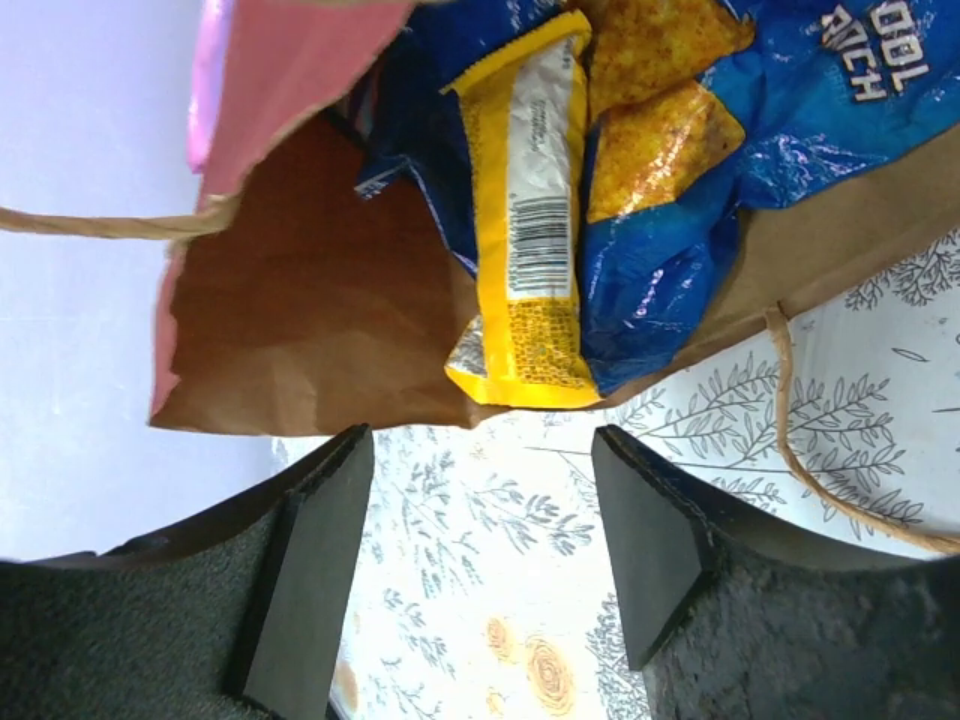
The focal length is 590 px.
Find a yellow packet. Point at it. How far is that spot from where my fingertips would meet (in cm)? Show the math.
Where the fingertips would meet: at (482, 440), depth ≈ 14.9 cm
Yellow packet: at (525, 225), depth ≈ 18.4 cm
Forward = object depth - fingertip depth = 18.4 - 14.9 = 3.5 cm
Right of the fingertips ≈ 1.3 cm
Down from the fingertips ≈ -6.3 cm
Straight-line distance = sqrt(forward^2 + right^2 + down^2) = sqrt(3.5^2 + 1.3^2 + (-6.3)^2) = 7.3 cm
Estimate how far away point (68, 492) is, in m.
0.62
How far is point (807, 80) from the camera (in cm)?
14.4
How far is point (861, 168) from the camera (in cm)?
15.7
